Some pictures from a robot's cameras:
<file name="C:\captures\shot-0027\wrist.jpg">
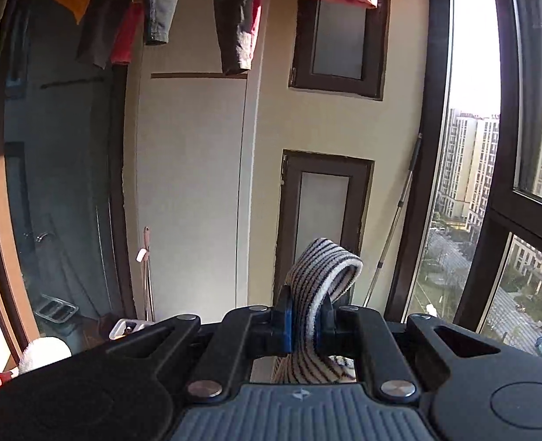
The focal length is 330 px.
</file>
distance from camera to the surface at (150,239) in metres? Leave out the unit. 1.72
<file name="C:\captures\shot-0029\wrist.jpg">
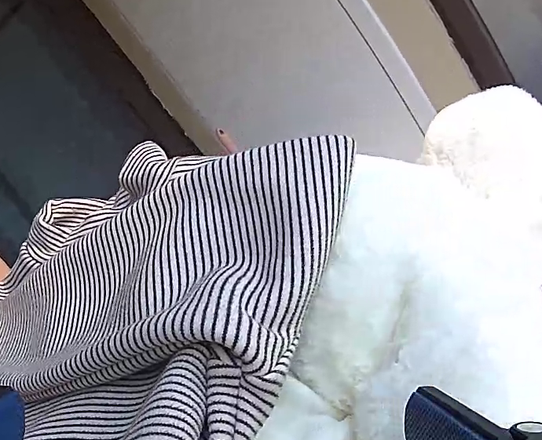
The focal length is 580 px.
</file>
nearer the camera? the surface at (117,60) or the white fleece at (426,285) white fleece at (426,285)
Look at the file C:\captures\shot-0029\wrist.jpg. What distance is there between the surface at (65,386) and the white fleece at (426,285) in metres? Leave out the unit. 0.17
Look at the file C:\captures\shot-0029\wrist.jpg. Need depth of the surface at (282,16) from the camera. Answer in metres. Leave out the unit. 1.55
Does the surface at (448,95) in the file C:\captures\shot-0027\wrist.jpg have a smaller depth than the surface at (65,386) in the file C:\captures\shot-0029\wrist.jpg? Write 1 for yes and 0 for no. 0
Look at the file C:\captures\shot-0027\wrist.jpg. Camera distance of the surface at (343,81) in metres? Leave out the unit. 1.43
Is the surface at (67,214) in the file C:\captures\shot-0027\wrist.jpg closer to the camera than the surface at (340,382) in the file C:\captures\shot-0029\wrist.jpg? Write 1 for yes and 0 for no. 0
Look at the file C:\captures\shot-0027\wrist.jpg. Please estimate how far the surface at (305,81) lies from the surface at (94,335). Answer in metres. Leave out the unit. 1.80
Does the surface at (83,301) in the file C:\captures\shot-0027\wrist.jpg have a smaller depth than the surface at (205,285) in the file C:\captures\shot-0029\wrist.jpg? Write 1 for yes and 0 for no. 0
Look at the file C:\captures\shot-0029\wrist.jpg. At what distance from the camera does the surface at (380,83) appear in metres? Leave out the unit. 1.59
